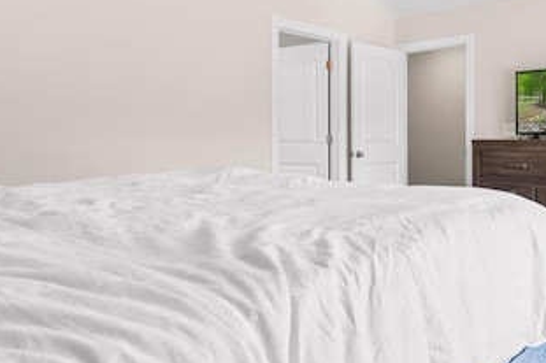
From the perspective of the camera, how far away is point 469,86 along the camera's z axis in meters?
4.41

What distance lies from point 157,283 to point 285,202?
28.1 inches

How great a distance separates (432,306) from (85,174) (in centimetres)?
269

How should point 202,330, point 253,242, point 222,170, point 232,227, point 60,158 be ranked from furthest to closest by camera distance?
point 60,158, point 222,170, point 232,227, point 253,242, point 202,330

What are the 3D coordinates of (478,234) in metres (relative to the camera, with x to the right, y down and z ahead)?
(0.44, 0.11, 0.99)

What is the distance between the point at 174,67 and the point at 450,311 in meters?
2.93

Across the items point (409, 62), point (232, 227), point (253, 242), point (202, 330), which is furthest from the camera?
point (409, 62)

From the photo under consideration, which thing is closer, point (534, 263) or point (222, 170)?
point (534, 263)

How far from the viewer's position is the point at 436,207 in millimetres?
1100

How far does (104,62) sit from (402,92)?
2.89 m

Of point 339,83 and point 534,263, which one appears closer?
point 534,263

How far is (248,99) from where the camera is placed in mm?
3825

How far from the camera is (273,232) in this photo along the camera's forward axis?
3.06 ft

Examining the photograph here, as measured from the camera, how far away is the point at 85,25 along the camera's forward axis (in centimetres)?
309

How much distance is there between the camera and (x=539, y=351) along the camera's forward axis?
112 cm

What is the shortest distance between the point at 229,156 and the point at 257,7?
1172 mm

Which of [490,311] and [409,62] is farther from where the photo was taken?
[409,62]

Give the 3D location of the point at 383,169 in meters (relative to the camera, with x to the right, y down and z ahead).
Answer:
(1.10, -0.12, 4.73)

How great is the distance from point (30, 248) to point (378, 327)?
23.8 inches

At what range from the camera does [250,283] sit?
0.67m

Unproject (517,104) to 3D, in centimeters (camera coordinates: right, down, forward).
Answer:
(214, -67, 396)

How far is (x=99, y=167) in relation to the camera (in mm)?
3199

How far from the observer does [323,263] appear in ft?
2.47
